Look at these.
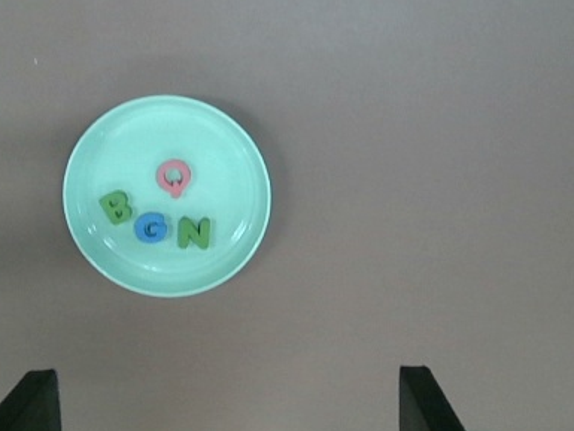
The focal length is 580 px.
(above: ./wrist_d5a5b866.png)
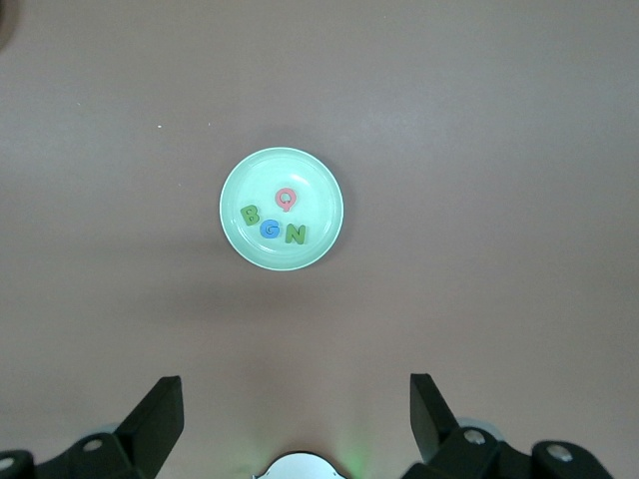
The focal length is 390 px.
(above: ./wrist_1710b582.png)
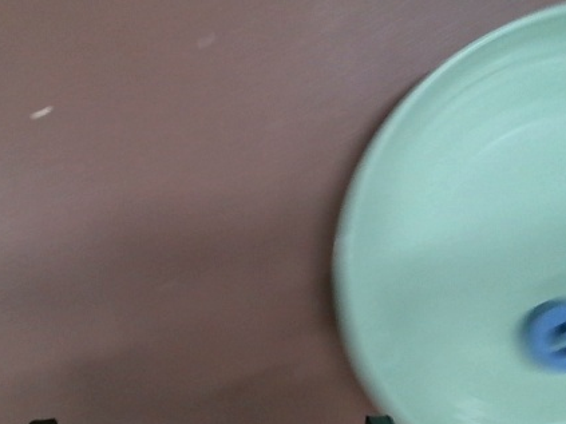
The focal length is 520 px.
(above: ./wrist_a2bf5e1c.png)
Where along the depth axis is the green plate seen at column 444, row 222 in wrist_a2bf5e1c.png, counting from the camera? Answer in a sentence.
The green plate seen at column 444, row 222 in wrist_a2bf5e1c.png sits 8.9 in from the camera.
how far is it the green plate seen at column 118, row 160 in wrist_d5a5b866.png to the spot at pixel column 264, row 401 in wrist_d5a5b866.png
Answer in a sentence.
The vector from the green plate seen at column 118, row 160 in wrist_d5a5b866.png to the spot at pixel column 264, row 401 in wrist_d5a5b866.png has a length of 12.0 in.
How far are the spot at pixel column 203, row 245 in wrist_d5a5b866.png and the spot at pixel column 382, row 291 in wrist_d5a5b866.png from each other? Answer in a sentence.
Taking depth into account, the spot at pixel column 203, row 245 in wrist_d5a5b866.png and the spot at pixel column 382, row 291 in wrist_d5a5b866.png are 7.7 in apart.
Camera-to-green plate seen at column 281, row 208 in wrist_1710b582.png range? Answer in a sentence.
The z-distance from the camera to the green plate seen at column 281, row 208 in wrist_1710b582.png is 25.1 in.
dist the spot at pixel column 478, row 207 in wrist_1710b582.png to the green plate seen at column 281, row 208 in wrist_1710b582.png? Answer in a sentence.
The green plate seen at column 281, row 208 in wrist_1710b582.png lies at a distance from the spot at pixel column 478, row 207 in wrist_1710b582.png of about 12.8 in.
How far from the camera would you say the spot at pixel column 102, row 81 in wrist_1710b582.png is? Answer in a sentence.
The picture puts the spot at pixel column 102, row 81 in wrist_1710b582.png at a depth of 24.1 in.
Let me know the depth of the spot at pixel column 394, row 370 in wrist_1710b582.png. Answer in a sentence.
Seen from the camera, the spot at pixel column 394, row 370 in wrist_1710b582.png lies at a depth of 27.1 in.
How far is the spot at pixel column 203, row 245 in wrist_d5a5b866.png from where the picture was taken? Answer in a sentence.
Seen from the camera, the spot at pixel column 203, row 245 in wrist_d5a5b866.png lies at a depth of 23.0 in.
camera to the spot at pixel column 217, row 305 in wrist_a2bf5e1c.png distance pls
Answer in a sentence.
Seen from the camera, the spot at pixel column 217, row 305 in wrist_a2bf5e1c.png lies at a depth of 9.3 in.
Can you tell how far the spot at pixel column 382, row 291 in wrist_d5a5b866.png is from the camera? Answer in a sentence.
The distance between the lens and the spot at pixel column 382, row 291 in wrist_d5a5b866.png is 24.5 in.
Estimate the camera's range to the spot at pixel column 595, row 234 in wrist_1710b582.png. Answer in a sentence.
The picture puts the spot at pixel column 595, row 234 in wrist_1710b582.png at a depth of 25.2 in.
